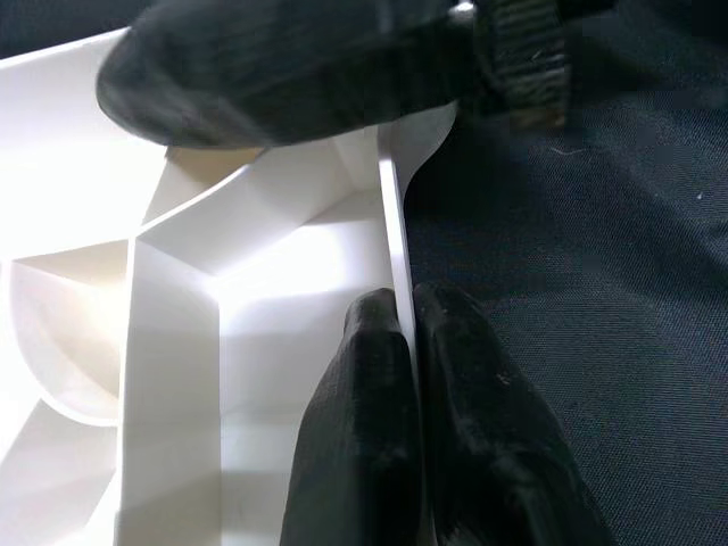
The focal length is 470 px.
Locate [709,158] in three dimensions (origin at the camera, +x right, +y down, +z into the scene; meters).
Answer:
(0.103, -0.034, 0.139)

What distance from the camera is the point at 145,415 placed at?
0.122 meters

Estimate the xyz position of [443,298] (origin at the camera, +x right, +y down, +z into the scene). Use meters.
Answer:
(0.013, 0.005, 0.082)

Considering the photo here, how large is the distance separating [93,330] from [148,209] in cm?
5.3

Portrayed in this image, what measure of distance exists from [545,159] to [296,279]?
0.091 metres

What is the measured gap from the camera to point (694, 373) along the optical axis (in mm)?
122

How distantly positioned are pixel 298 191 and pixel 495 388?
90 mm

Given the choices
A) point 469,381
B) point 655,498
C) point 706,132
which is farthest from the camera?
point 706,132

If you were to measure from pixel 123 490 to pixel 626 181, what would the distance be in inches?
6.27

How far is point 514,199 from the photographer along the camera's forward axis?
0.145m

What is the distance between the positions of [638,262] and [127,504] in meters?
0.147

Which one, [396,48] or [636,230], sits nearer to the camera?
[396,48]

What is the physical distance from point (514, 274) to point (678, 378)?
5.0cm

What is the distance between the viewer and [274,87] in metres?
0.070

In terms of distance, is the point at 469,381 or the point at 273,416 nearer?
the point at 469,381

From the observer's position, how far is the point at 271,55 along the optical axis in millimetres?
67

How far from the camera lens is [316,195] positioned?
0.143 metres

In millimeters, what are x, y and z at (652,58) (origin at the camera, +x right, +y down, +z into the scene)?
(93, -70, 150)

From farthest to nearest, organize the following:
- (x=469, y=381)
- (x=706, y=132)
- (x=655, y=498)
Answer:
(x=706, y=132)
(x=655, y=498)
(x=469, y=381)

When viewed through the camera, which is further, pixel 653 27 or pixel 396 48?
pixel 653 27

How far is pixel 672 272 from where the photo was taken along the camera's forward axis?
0.429 ft

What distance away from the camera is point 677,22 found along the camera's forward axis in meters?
0.153

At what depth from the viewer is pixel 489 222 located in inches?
5.71
